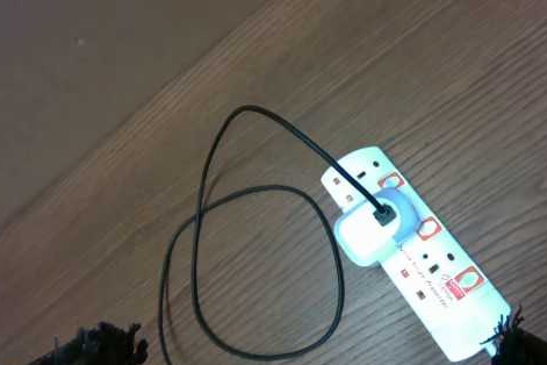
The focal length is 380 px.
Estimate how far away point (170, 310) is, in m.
0.427
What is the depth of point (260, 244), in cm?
40.8
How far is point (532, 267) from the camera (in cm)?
31.8
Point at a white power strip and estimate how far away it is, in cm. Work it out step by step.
Position in the image: (458, 303)
Opposite edges: (390, 276), (449, 233)
Span in pixels = √((449 - 390)² + (276 - 233)²) = 73 px
Actual span ≈ 6.3 cm
Distance from the camera = focal length · actual span / span in pixels = 380 · 6.3 / 73 = 32.8 cm
